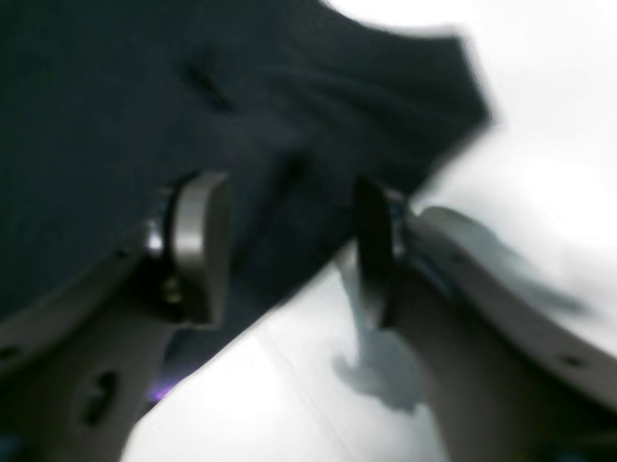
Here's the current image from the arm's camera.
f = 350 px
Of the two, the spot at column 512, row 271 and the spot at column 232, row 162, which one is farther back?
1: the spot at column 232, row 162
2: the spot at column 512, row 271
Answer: 1
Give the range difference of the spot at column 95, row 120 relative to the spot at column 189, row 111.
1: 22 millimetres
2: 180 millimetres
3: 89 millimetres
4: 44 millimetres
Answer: 4
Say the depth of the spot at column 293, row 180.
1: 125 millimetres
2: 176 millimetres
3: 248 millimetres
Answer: 2
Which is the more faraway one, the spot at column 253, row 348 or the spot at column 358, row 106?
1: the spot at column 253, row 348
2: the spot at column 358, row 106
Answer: 1
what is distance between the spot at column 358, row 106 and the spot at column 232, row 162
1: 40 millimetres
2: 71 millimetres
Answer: 2
